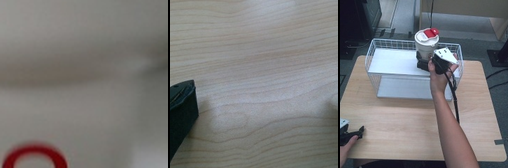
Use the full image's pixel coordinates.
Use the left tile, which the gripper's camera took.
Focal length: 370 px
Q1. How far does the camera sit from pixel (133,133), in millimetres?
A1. Depth: 70 millimetres.

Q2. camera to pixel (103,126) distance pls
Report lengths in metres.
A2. Around 0.066 metres.

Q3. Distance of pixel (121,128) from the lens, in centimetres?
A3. I'd say 6.8 centimetres.

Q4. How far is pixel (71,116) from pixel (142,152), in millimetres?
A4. Roughly 18 millimetres.

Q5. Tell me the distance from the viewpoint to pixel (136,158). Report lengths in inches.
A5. Approximately 2.9 inches.

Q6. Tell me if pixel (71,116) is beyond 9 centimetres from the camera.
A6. no

